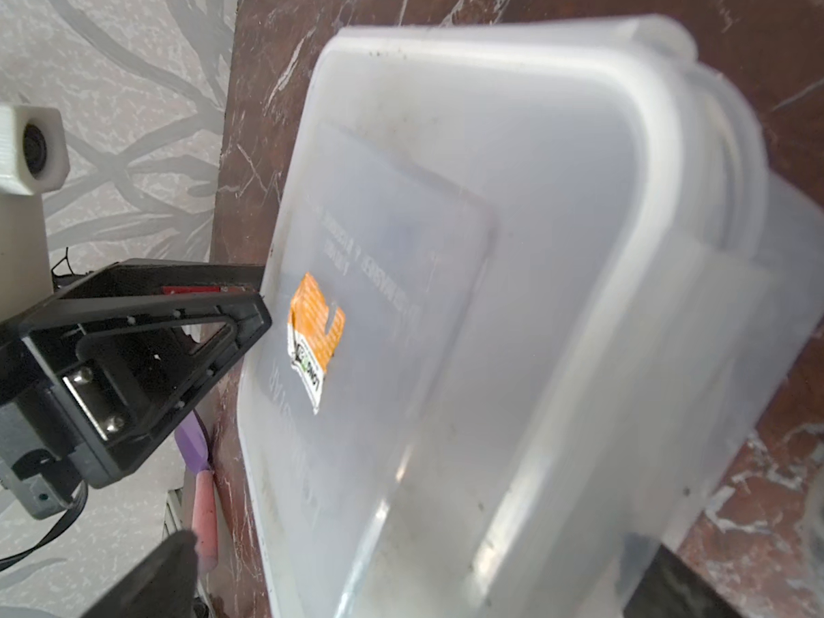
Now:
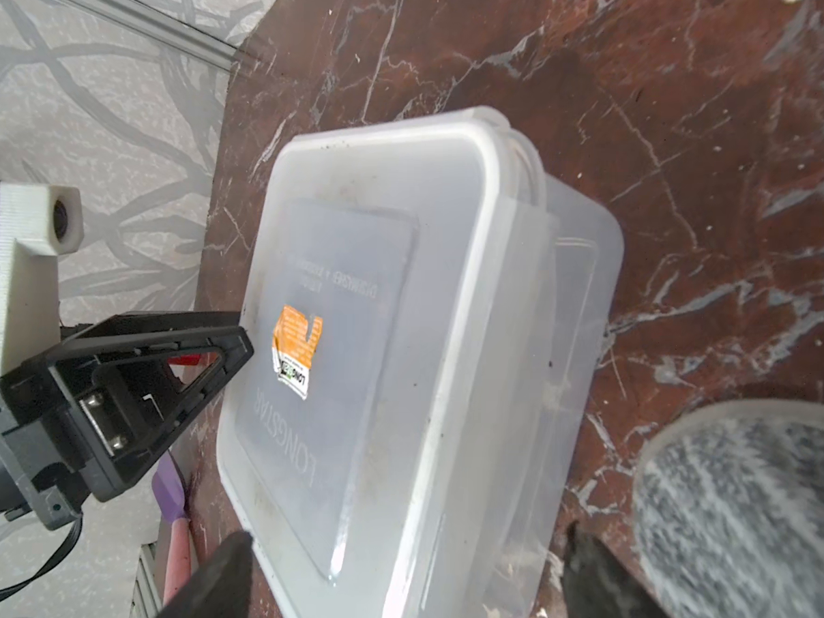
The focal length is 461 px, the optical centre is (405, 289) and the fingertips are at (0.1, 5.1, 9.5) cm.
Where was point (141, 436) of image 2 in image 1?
[140, 417]
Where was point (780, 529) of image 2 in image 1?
out of view
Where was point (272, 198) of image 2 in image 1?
[307, 120]
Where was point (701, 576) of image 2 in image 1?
out of view
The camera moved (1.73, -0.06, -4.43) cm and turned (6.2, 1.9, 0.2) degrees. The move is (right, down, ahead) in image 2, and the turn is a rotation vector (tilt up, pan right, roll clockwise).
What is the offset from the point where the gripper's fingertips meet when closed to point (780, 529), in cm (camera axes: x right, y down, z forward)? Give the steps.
Same point in image 1: out of view, so can't triangulate
Estimated depth ≈ 11.0 cm
Right of the camera ≈ 9.0 cm
Down from the camera ≈ 5.4 cm
From the fingertips = (right, down, depth) - fingertips = (9.0, 5.4, 11.0) - (0.1, 5.1, 9.5) = (8.9, 0.3, 1.5) cm
Would the fingertips close on that exact spot? no
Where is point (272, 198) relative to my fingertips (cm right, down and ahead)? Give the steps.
Same point in image 1: (307, 120)
Lens distortion: small, but non-square pixels can throw off triangulation
Estimated depth ≈ 24.5 cm
Right of the camera ≈ -7.1 cm
Down from the camera ≈ -4.5 cm
From the fingertips = (right, down, depth) - fingertips = (-7.1, -4.5, 24.5) - (0.1, 5.1, 9.5) = (-7.2, -9.6, 15.0) cm
Would the fingertips close on that exact spot? no
